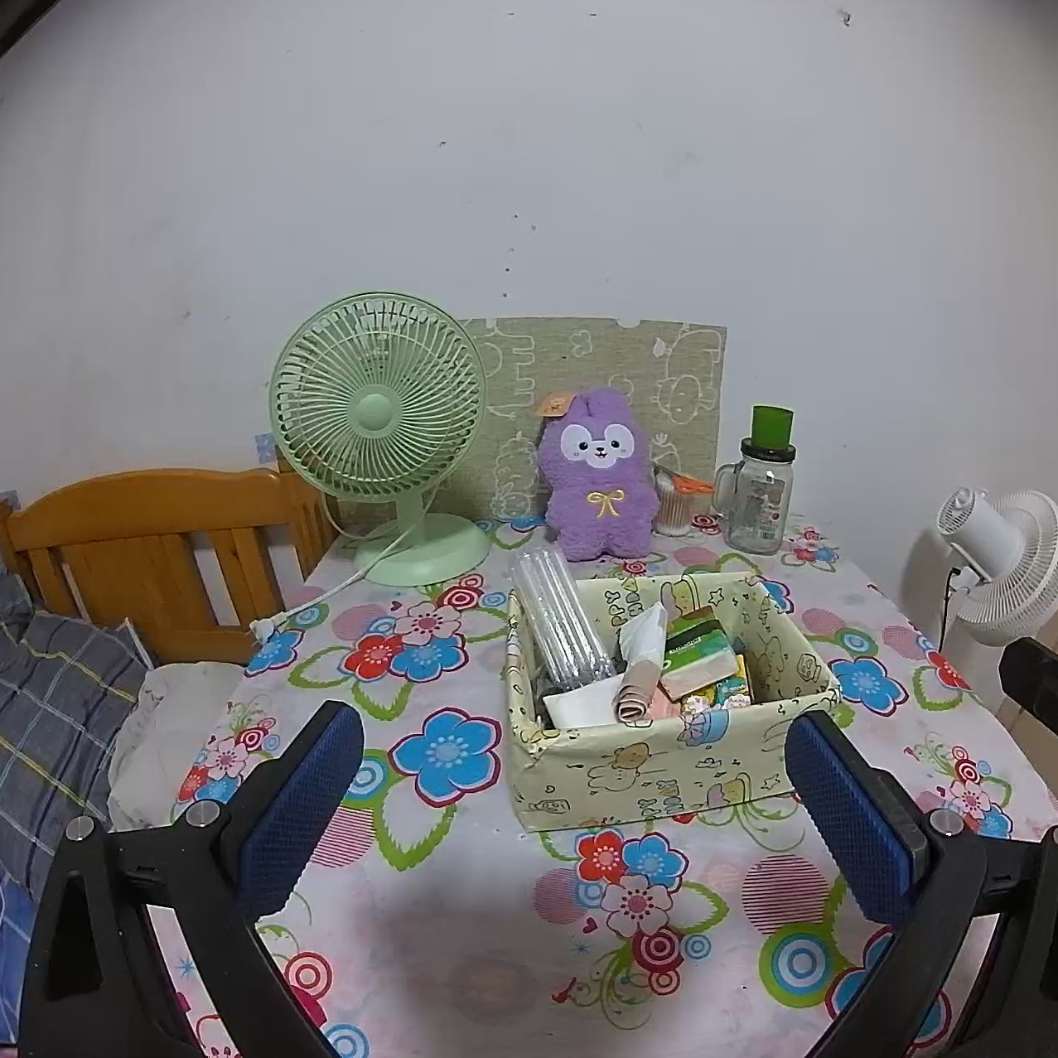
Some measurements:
distance from the fan at pixel (379, 383) to the box at pixel (604, 775) is roughly 14.8 inches
The width across the plush works out to 5.1 inches.
Between the box and the fan at pixel (379, 383), the one more in the foreground is the box.
